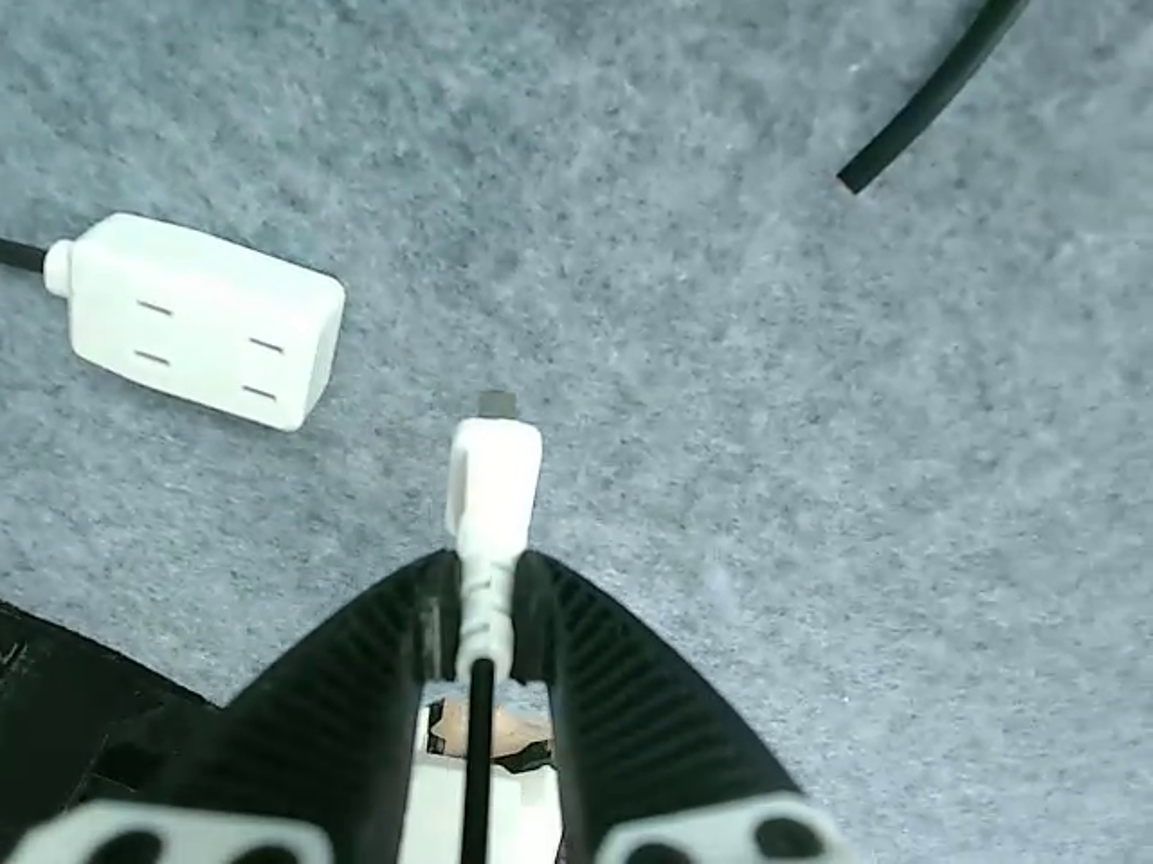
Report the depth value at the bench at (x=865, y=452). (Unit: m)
About 0.197 meters.
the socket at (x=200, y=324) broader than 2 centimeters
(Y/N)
Y
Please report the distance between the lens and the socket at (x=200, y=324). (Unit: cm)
Depth: 16.5 centimeters.
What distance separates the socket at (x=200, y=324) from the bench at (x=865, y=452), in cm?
I'd say 15.1 centimeters.
